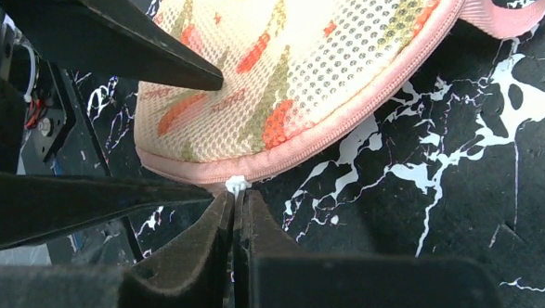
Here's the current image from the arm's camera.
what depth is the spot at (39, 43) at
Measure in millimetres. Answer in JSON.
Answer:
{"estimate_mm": 143}
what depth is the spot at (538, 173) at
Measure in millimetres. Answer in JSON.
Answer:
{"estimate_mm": 152}
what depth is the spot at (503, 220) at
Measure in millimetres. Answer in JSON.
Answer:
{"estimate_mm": 157}
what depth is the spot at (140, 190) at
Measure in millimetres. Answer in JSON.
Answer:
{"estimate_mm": 136}
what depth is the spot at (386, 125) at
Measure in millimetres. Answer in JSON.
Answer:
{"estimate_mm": 189}
